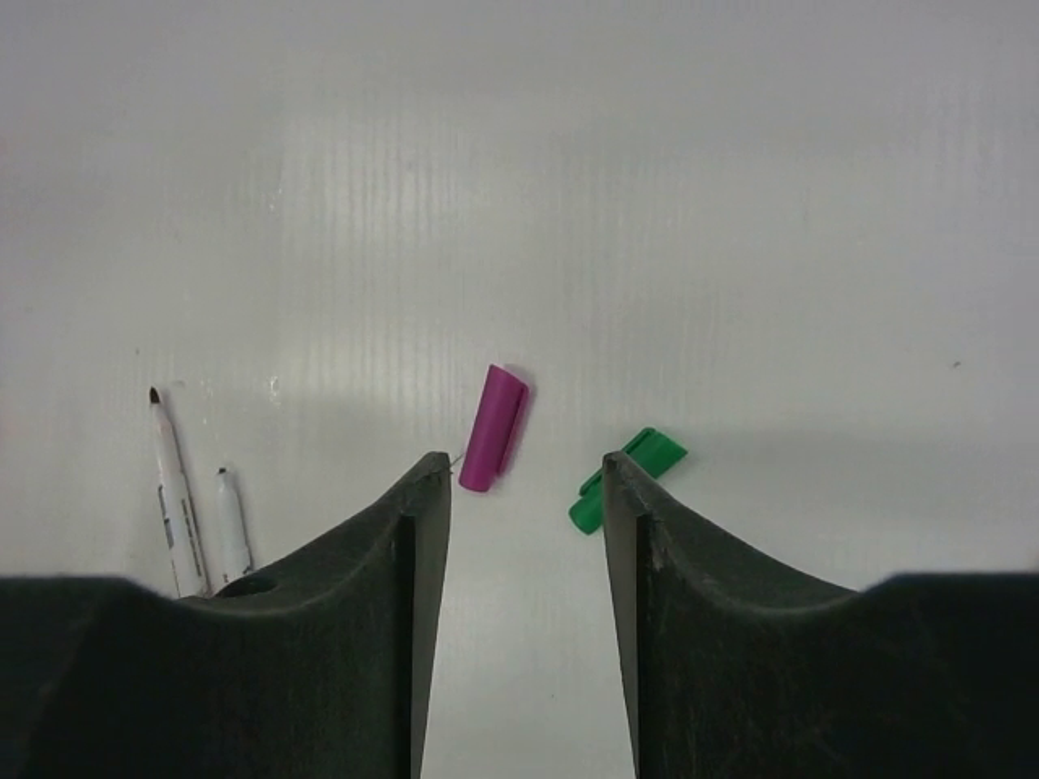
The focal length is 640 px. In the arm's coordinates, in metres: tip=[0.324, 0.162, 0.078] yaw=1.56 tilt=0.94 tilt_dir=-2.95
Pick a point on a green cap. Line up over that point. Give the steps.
Green cap: at (651, 447)
Going straight down, the gripper lands at: (578, 450)
Gap right in the image: about 0.024 m
Gap up in the image: about 0.001 m
Image right, in the arm's axes = (cos(yaw), sin(yaw)) = (cos(1.56), sin(1.56)) = (0.011, 1.000)
Image up, in the arm's axes = (-sin(yaw), cos(yaw)) = (-1.000, 0.011)
Move = gap right * image right + gap up * image up = 0.024 * (0.011, 1.000) + 0.001 * (-1.000, 0.011) = (-0.001, 0.024) m
New position = tip + move = (0.324, 0.162) + (-0.001, 0.024) = (0.323, 0.186) m
Length of the move = sqrt((-0.001)^2 + 0.024^2) = 0.024 m
Already lined up (within 0.02 m)? 0.024 >= 0.02, so no
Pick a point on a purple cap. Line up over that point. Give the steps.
Purple cap: at (504, 401)
Going straight down, the gripper lands at: (578, 450)
Gap right in the image: about -0.023 m
Gap up in the image: about 0.016 m
Image right, in the arm's axes = (cos(yaw), sin(yaw)) = (cos(1.56), sin(1.56)) = (0.011, 1.000)
Image up, in the arm's axes = (-sin(yaw), cos(yaw)) = (-1.000, 0.011)
Move = gap right * image right + gap up * image up = -0.023 * (0.011, 1.000) + 0.016 * (-1.000, 0.011) = (-0.016, -0.023) m
New position = tip + move = (0.324, 0.162) + (-0.016, -0.023) = (0.308, 0.139) m
Length of the move = sqrt((-0.016)^2 + (-0.023)^2) = 0.028 m
Already lined up (within 0.02 m)? 0.028 >= 0.02, so no
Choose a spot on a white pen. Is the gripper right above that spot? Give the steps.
White pen: at (174, 499)
Going straight down, the gripper lands at: (578, 450)
Gap right in the image: about -0.156 m
Gap up in the image: about -0.022 m
Image right, in the arm's axes = (cos(yaw), sin(yaw)) = (cos(1.56), sin(1.56)) = (0.011, 1.000)
Image up, in the arm's axes = (-sin(yaw), cos(yaw)) = (-1.000, 0.011)
Move = gap right * image right + gap up * image up = -0.156 * (0.011, 1.000) + (-0.022) * (-1.000, 0.011) = (0.020, -0.156) m
New position = tip + move = (0.324, 0.162) + (0.020, -0.156) = (0.344, 0.006) m
Length of the move = sqrt(0.020^2 + (-0.156)^2) = 0.157 m
Lined up (within 0.02 m)? 0.157 >= 0.02, so no
